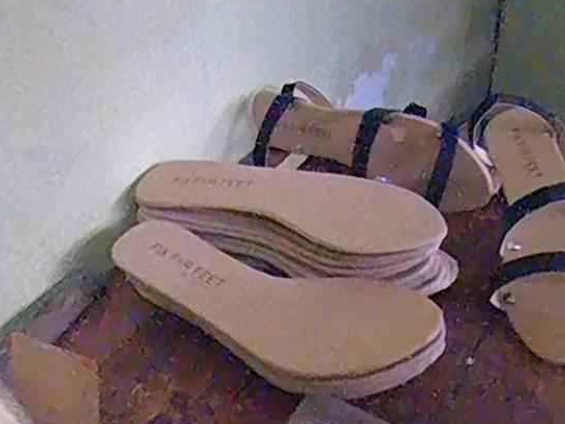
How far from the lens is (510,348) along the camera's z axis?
0.41 m

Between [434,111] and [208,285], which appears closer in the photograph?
[208,285]

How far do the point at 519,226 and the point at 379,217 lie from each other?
4.19 inches

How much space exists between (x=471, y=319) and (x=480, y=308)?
0.40 inches

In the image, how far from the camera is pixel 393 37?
91.5 cm

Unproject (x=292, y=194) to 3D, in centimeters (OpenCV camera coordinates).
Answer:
(0.8, -1.2, 46.5)

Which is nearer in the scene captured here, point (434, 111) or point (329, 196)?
point (329, 196)

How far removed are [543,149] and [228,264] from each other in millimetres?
277

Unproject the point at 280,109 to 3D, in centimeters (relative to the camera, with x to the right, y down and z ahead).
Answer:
(-0.1, -9.1, 57.9)

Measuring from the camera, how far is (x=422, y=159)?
0.50 m

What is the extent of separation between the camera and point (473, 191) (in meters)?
0.49

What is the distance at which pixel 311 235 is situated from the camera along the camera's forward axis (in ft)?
1.44

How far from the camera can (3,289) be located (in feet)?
1.48

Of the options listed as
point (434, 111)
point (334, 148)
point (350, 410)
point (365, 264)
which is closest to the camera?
point (350, 410)

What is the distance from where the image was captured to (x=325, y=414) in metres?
0.37

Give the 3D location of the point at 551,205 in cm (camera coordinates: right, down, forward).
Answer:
(18.5, -0.5, 43.9)

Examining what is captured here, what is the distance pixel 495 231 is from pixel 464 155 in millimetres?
65

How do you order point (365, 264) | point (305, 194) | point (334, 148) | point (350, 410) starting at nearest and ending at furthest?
point (350, 410), point (365, 264), point (305, 194), point (334, 148)

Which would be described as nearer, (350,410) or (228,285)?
(350,410)

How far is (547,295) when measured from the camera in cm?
42.8

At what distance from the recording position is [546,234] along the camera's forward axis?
453 millimetres

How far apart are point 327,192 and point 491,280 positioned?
0.420ft

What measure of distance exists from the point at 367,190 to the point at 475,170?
97 millimetres
